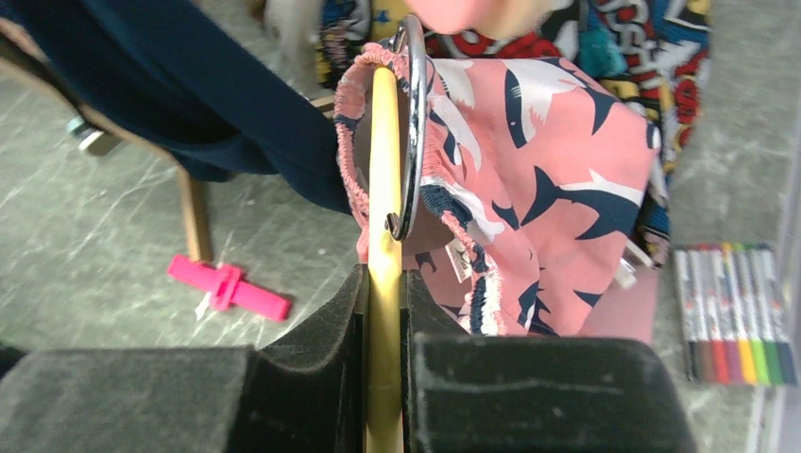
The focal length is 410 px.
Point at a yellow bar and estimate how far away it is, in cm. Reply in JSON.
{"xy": [382, 420], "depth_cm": 11.2}
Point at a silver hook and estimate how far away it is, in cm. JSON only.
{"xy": [396, 226], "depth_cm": 14.1}
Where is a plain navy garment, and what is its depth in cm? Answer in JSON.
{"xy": [210, 93], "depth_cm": 16.5}
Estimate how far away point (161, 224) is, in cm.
51.4
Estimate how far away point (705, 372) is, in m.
0.409
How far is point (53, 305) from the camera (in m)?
0.506
